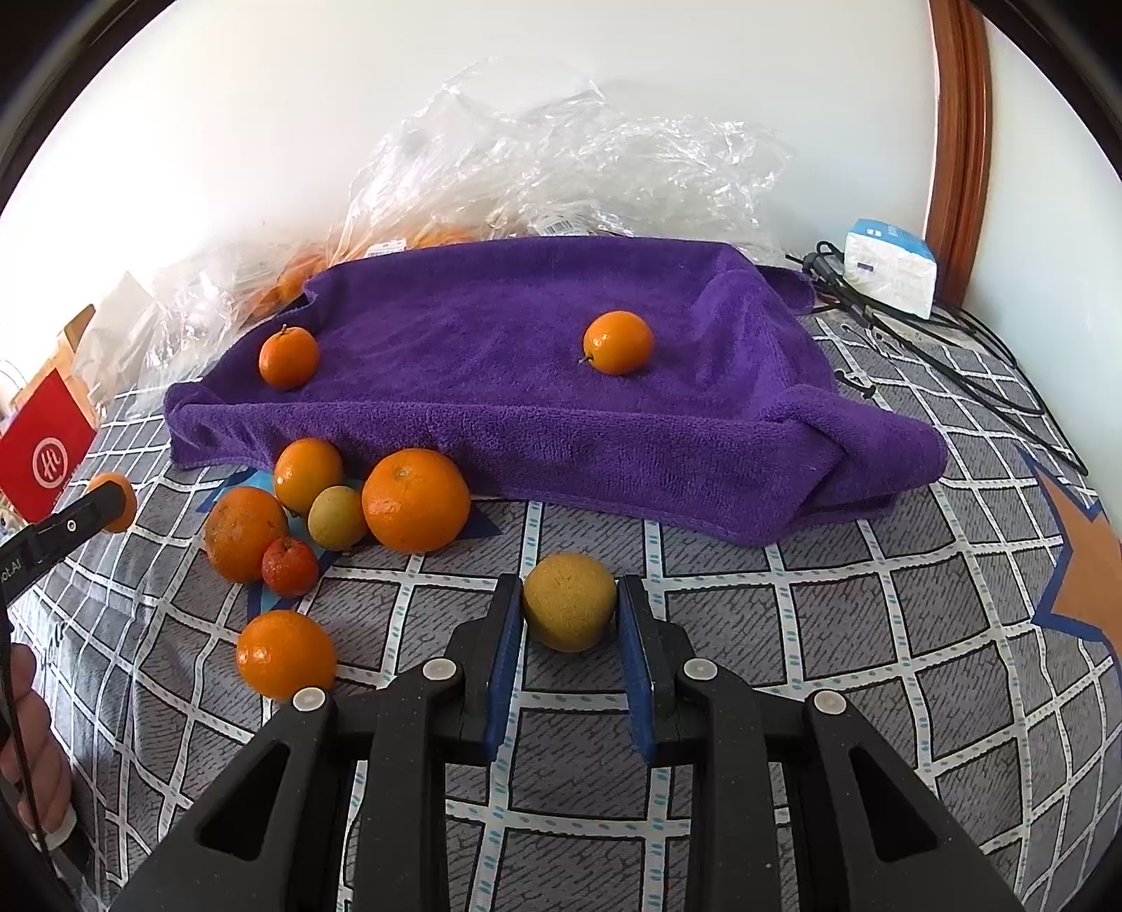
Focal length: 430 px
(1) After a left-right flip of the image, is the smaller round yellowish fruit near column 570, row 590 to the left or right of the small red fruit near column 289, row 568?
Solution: left
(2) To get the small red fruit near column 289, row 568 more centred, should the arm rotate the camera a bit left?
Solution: yes
